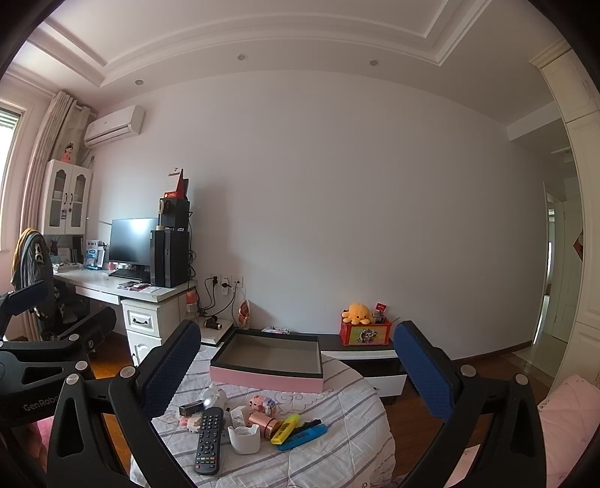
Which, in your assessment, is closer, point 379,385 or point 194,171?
point 379,385

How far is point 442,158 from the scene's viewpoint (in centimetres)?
157.4

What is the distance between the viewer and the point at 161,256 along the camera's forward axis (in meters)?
1.30

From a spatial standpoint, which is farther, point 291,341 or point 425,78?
point 425,78

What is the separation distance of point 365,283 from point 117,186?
2375 millimetres

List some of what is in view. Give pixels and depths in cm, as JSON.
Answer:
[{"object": "red toy box", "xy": [364, 332], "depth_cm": 143.4}, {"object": "copper tube", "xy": [264, 419], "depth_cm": 34.5}, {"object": "yellow highlighter", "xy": [285, 428], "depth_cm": 33.9}, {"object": "blue pen", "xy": [304, 437], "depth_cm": 32.6}, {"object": "white cup", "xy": [245, 438], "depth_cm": 28.7}, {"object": "black remote", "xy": [208, 439], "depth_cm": 28.3}]

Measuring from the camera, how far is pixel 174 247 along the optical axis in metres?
1.36

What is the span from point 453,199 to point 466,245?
409 millimetres

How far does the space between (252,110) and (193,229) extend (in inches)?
42.22

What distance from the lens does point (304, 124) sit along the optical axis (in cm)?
158.9

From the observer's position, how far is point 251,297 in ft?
5.43

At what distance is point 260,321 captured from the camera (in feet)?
5.46

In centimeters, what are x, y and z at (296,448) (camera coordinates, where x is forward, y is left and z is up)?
(30.7, -0.1, -34.0)

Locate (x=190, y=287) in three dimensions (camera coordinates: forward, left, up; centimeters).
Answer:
(154.0, 75.6, -21.9)

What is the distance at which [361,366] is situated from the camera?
1.31 metres

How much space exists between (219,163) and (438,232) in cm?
181.3

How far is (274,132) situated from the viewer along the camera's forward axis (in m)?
1.60

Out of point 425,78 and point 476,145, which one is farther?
point 476,145
